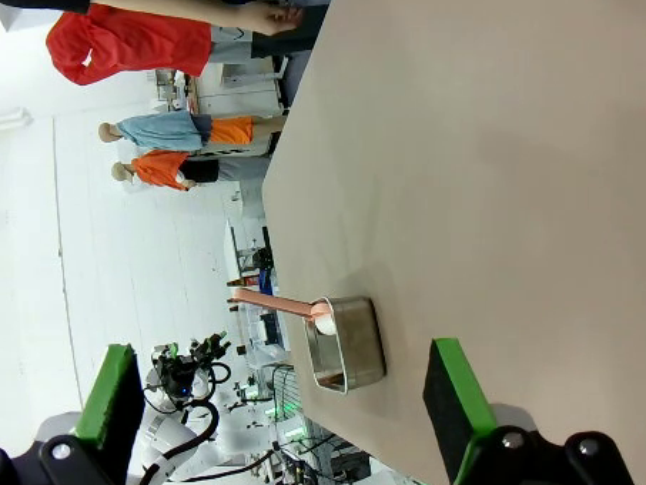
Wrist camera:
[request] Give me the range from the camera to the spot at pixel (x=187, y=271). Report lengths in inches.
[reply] 213.1 in, roughly.
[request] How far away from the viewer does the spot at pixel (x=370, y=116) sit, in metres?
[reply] Depth: 0.554 m.
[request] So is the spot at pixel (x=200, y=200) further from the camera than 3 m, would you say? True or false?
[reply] true
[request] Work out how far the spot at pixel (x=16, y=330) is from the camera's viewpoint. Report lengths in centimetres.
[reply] Roughly 451.7 cm from the viewpoint.
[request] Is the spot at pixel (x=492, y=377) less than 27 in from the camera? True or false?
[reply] true
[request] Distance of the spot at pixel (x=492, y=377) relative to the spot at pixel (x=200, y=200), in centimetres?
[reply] The distance is about 552.0 cm.
